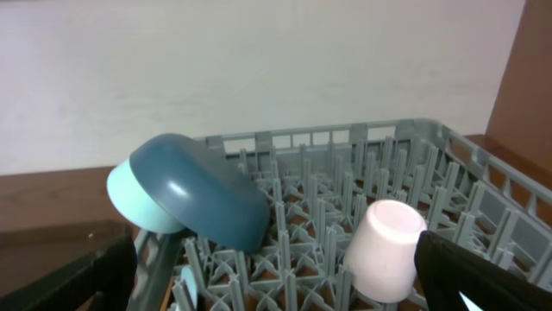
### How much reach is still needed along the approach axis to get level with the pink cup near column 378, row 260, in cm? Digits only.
13.2

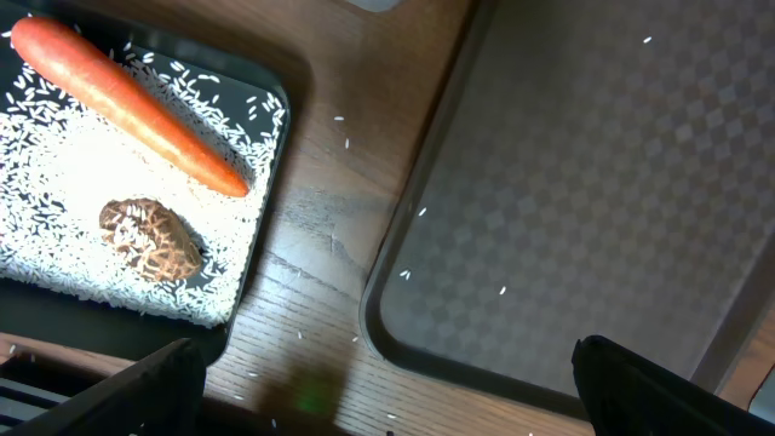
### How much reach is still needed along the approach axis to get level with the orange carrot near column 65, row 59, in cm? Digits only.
15.1

